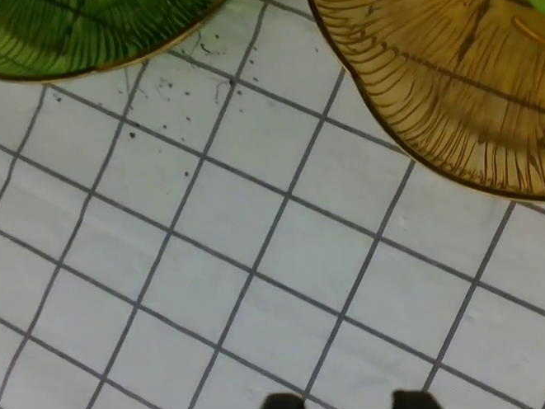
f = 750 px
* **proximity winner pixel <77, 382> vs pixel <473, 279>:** pixel <473, 279>
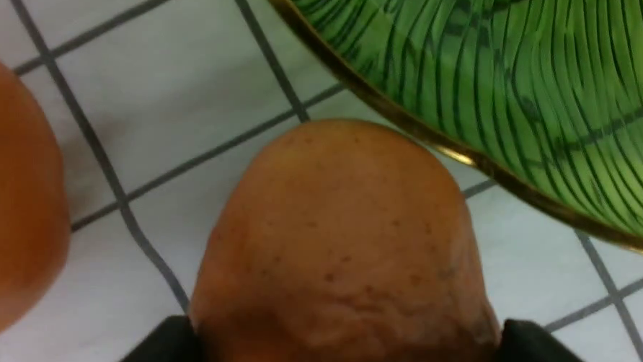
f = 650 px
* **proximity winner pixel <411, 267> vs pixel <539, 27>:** pixel <411, 267>
